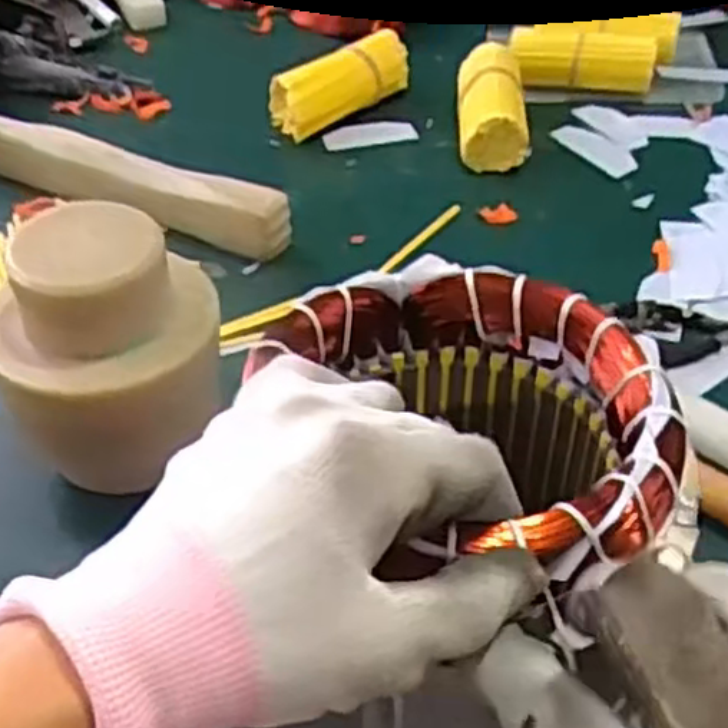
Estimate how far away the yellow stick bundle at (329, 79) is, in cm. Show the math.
Endpoints: (270, 117), (408, 57)
Real size ≈ 11.6 cm
Size in pixels = √((408 − 270)² + (117 − 57)²) = 150 px
Focal length ≈ 980 px
Distance from the camera = focal length × real size ÷ size in pixels = 980 × 11.6 ÷ 150 = 75.8 cm
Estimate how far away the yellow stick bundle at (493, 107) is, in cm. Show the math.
Endpoints: (487, 41), (495, 173)
Real size ≈ 9.8 cm
Size in pixels = √((495 − 487)² + (173 − 41)²) = 132 px
Distance from the camera = focal length × real size ÷ size in pixels = 980 × 9.8 ÷ 132 = 72.8 cm
